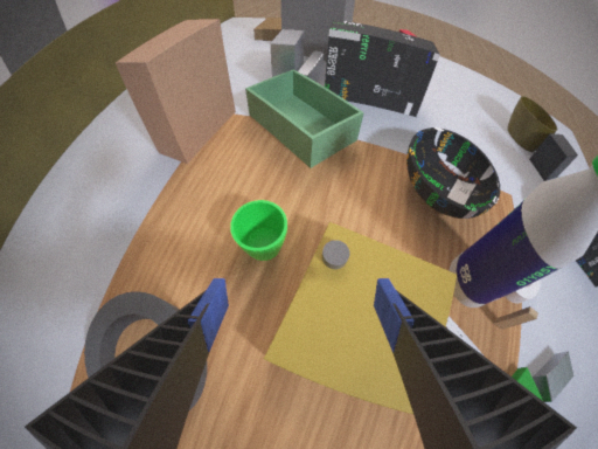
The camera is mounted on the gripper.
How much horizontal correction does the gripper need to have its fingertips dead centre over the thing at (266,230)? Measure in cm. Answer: 7.2
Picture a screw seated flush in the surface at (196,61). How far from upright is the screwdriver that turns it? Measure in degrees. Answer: 90
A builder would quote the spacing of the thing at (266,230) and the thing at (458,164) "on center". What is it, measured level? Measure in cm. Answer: 21.0
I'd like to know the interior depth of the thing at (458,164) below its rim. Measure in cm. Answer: 4.0
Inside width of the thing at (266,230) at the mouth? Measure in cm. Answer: 4.0
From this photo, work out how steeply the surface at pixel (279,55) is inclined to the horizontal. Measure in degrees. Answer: 90
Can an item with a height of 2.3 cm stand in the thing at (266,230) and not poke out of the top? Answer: yep
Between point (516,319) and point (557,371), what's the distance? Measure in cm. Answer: 10.1
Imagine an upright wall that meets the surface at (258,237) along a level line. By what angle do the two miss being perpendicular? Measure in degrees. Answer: 1
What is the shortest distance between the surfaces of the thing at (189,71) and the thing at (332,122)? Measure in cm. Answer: 2.1
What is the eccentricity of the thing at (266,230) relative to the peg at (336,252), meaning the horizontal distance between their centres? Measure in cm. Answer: 6.4
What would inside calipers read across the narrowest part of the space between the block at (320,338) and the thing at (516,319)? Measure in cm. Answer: 7.5
